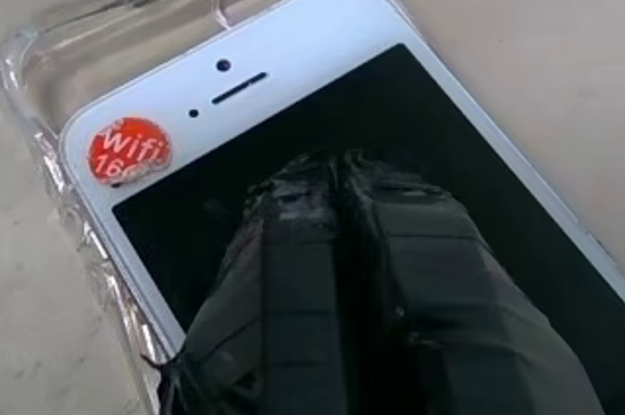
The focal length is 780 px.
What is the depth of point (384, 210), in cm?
7.7
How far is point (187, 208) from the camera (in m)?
0.111
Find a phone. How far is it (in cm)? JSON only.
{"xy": [332, 69], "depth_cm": 11.9}
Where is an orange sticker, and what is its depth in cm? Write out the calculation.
Pixel: (128, 151)
Endpoints: (91, 165), (165, 133)
Apparent size = sqrt((165 - 91)**2 + (165 - 133)**2) = 81 px
Real size ~ 1.2 cm
Distance = focal length * real size / apparent size = 780 * 1.2 / 81 = 11.6 cm
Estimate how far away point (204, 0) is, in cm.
12.7
